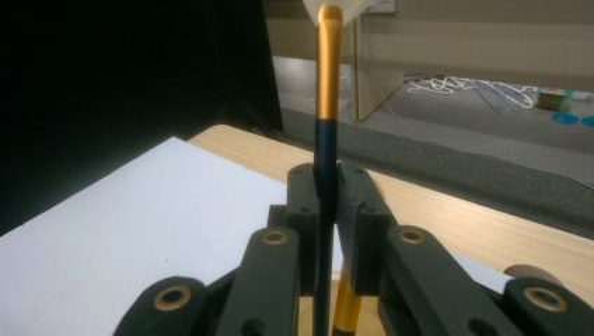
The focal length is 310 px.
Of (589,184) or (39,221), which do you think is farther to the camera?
(589,184)

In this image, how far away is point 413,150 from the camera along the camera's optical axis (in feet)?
4.809

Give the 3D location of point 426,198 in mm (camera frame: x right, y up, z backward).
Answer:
(160, -37, -373)

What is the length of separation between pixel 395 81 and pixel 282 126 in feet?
2.783

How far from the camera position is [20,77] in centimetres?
66.5

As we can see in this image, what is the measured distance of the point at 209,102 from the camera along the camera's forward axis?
1189 millimetres

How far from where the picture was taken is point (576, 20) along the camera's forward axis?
3.363ft

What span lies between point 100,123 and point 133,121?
0.103 metres

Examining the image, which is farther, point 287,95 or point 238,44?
point 287,95

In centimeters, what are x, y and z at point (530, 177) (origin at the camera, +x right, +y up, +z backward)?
(96.4, -3.8, -124.6)

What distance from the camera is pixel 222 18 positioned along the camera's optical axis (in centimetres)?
114.1

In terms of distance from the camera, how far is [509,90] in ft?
5.920

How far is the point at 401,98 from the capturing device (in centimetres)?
186.8

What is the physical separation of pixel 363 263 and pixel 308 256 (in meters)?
0.014

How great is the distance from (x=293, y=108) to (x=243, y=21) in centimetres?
82.8

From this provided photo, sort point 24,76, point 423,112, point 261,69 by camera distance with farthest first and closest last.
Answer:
1. point 423,112
2. point 261,69
3. point 24,76

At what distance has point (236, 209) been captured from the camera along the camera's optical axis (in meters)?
0.377

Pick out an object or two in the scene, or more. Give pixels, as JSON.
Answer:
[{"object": "brush", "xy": [327, 132]}]
